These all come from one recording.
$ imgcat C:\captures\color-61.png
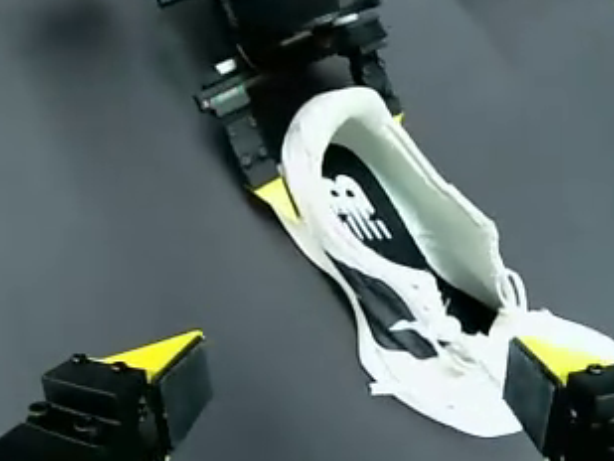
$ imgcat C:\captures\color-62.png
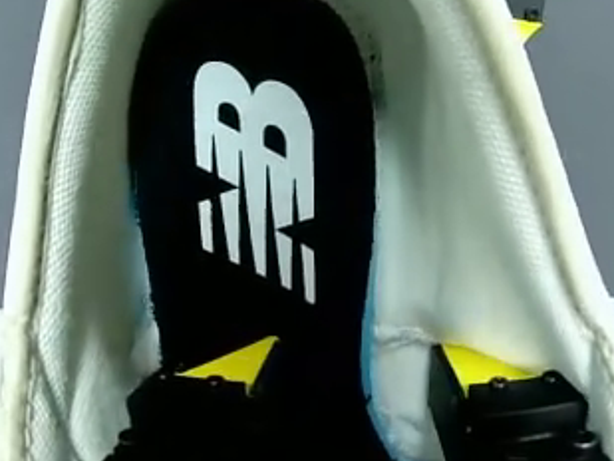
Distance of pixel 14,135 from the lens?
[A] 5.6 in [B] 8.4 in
[A] 5.6 in

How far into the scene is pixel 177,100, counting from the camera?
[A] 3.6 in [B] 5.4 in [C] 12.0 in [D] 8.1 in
[A] 3.6 in

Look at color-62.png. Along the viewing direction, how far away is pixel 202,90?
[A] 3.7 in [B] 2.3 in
[A] 3.7 in

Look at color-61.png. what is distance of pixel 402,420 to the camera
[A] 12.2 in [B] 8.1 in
[A] 12.2 in

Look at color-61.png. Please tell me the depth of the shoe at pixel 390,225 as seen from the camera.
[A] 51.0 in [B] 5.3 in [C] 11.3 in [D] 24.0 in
[C] 11.3 in

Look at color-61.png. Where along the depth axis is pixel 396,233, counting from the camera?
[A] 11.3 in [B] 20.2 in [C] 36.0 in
[A] 11.3 in

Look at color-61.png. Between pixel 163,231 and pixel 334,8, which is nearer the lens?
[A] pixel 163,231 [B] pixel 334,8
[B] pixel 334,8

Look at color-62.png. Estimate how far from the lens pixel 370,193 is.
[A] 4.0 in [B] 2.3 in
[A] 4.0 in

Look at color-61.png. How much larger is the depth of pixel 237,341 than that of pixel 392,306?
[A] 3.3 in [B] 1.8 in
[B] 1.8 in

